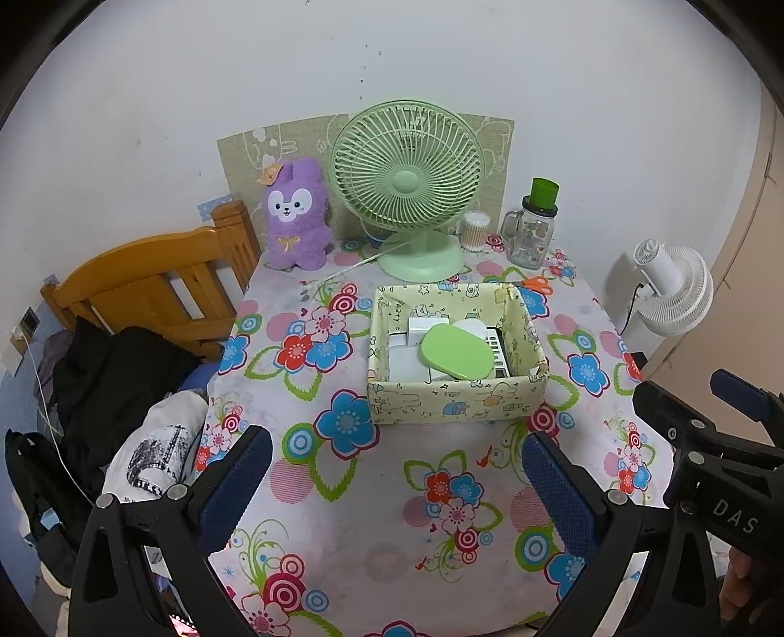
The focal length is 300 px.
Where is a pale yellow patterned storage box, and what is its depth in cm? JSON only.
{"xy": [496, 304], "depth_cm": 40.1}
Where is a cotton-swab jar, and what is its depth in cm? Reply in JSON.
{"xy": [475, 226], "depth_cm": 56.1}
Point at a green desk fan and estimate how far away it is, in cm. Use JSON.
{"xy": [406, 162], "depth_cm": 33.4}
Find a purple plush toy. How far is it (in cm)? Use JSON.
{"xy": [295, 200], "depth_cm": 48.9}
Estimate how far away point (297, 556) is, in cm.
26.1
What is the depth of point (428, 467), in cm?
33.2
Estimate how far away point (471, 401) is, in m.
0.311
